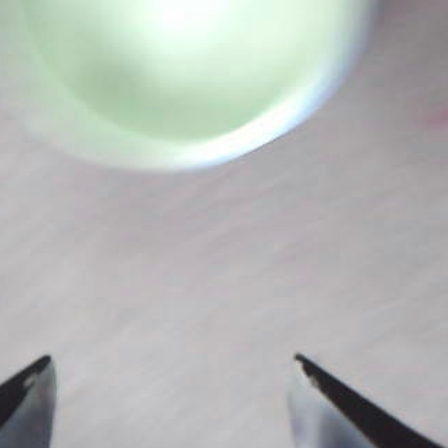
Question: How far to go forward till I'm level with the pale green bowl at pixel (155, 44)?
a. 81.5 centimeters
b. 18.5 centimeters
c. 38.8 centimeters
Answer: b. 18.5 centimeters

